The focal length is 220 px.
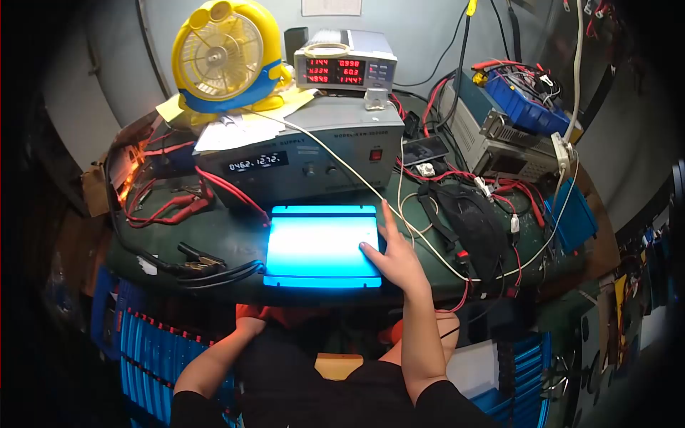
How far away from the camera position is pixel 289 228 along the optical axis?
44.1cm

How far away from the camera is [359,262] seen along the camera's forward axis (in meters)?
0.41

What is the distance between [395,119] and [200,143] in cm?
38.5

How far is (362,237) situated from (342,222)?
2.04 inches

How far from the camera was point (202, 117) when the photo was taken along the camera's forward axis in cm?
37.8

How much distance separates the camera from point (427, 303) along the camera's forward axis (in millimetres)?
347

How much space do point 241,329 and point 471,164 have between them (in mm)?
822

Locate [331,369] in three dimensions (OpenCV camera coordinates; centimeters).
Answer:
(-6.6, 47.4, 55.0)

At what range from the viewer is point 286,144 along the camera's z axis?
38.3 cm

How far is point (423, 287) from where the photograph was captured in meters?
0.35

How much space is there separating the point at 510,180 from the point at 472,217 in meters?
0.30

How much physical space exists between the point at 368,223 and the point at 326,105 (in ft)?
0.85

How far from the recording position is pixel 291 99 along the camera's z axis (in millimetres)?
411

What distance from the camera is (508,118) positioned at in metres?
0.44

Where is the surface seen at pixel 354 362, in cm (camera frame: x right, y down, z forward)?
(0.5, 45.9, 57.1)

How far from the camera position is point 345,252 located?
416 millimetres

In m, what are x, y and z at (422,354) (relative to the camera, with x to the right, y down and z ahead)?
(0.128, 0.257, 0.329)
